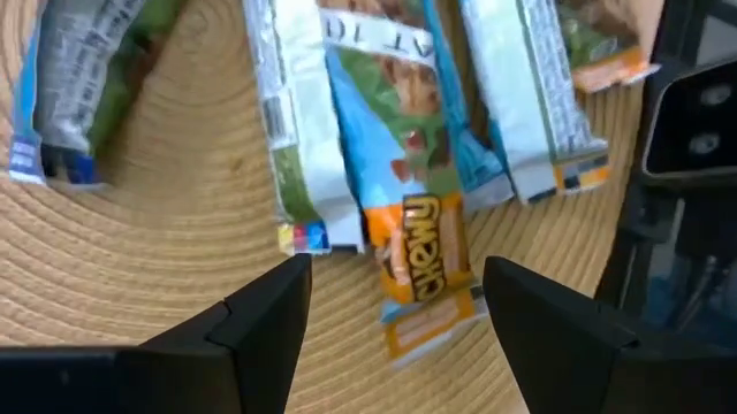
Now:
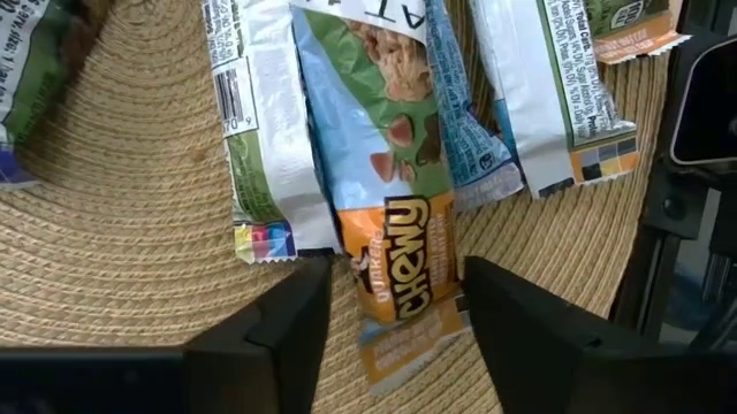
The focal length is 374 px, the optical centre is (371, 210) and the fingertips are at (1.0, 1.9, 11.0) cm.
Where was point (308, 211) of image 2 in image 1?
[340, 211]
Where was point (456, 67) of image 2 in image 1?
[456, 92]
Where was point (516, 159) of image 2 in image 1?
[507, 171]
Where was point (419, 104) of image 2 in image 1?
[430, 118]
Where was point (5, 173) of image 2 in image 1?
[83, 176]
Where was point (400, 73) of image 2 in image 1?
[413, 93]
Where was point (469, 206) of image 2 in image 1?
[467, 210]
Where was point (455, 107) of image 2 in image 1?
[455, 126]
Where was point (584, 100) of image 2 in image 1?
[564, 122]
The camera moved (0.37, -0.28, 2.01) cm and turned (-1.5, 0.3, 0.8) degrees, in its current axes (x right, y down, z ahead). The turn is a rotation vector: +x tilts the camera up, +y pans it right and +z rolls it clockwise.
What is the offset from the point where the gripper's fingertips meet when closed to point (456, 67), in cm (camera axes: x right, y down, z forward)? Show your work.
Match in image 1: (456, 92)
Lens distortion: small
Corrected for the turn = (456, 92) rotated by (1.5, -0.3, -0.8) degrees = (453, 80)
Disparity in y = 80 - 67 = 13 px
Pixels from centre = 80 - 210 = -130 px
Depth = (focal length × move down - pixels from centre × move ahead) / disparity = (374 × (-0.28) - (-130) × 2.01) / 13 = (-104.72 - (-261.3)) / 13 = 156.58 / 13 = 12.0 cm
Right of the camera = (x - centre x) × depth / focal length = (456 - 371) × 12.0 / 374 = 2.7 cm
Down from the camera = (y - centre y) × depth / focal length = (67 - 210) × 12.0 / 374 = -4.6 cm
Offset = (right, down, depth) - fingertips = (2.7, -4.6, 12.0) - (1.0, 1.9, 11.0) = (1.7, -6.5, 1.0) cm
Would closing now pinch that exact spot? no
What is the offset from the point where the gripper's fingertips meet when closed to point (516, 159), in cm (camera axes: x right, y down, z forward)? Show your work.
Match in image 1: (507, 171)
Lens distortion: small
Corrected for the turn = (507, 171) rotated by (1.5, -0.3, -0.8) degrees = (505, 159)
Disparity in x = 505 - 516 = -11 px
Pixels from centre = 505 - 371 = 134 px
Depth = (focal length × move right - pixels from centre × move ahead) / disparity = (374 × 0.37 - 134 × 2.01) / (-11) = (138.38 - 269.34) / (-11) = -130.96 / (-11) = 11.9 cm
Right of the camera = (x - centre x) × depth / focal length = (516 - 371) × 11.9 / 374 = 4.6 cm
Down from the camera = (y - centre y) × depth / focal length = (159 - 210) × 11.9 / 374 = -1.6 cm
Offset = (right, down, depth) - fingertips = (4.6, -1.6, 11.9) - (1.0, 1.9, 11.0) = (3.6, -3.5, 0.9) cm
Would closing now pinch that exact spot? no
